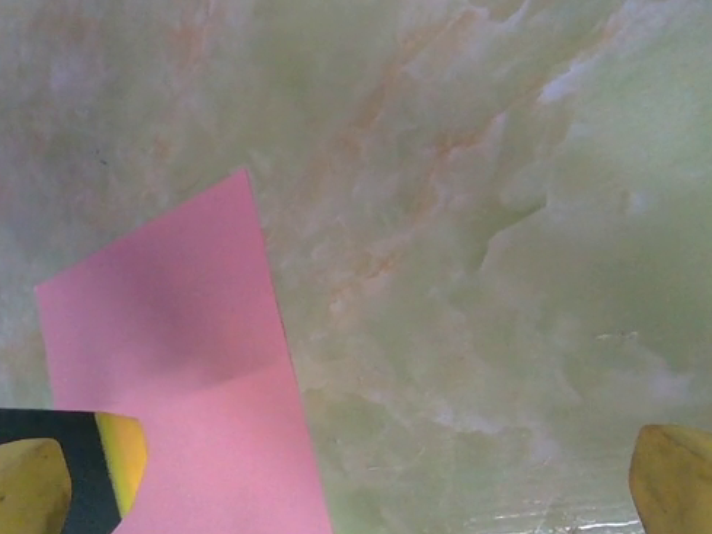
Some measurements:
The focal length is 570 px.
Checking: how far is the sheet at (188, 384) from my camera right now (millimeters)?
252 mm.
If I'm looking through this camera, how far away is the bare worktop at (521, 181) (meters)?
0.158 m.
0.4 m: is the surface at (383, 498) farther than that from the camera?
No.
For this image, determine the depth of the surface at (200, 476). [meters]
0.252 m.
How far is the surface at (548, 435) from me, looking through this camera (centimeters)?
15.9 cm.
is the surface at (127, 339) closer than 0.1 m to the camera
No.
